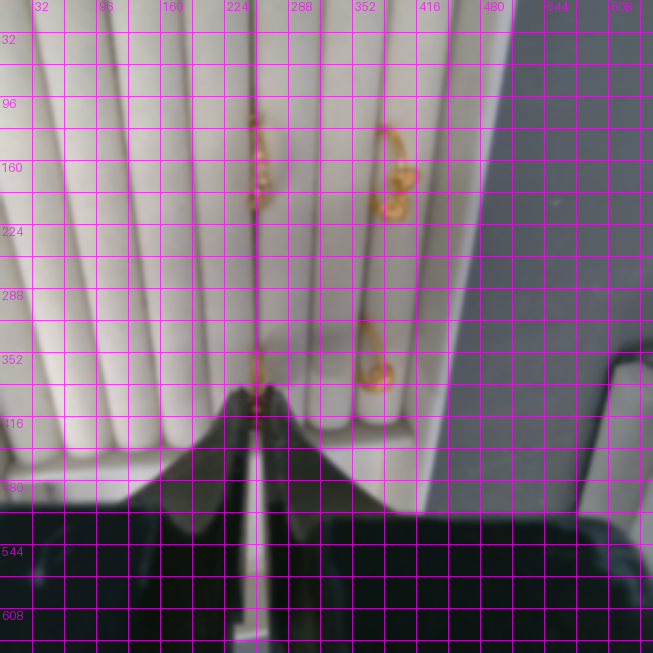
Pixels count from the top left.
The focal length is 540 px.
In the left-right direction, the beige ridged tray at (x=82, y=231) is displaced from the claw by 43mm to the left.
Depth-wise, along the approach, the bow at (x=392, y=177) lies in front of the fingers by 24mm.
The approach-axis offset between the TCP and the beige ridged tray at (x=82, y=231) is 22mm.
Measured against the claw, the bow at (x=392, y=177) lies right.
